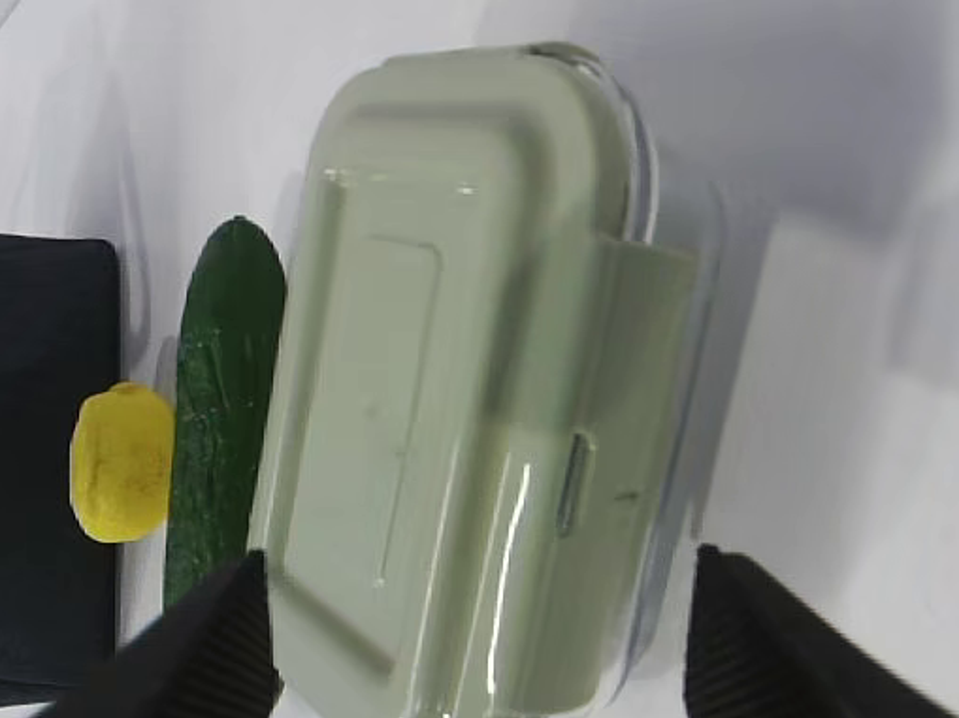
Forward distance along the gripper's axis, fingertips to the lemon at column 125, row 423? -> 25.7 centimeters
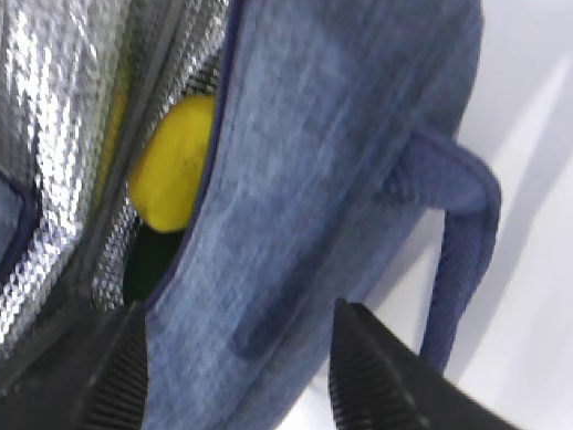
Forward distance along the gripper's axis, fingertips to the lemon at column 165, row 179? -> 14.2 centimeters
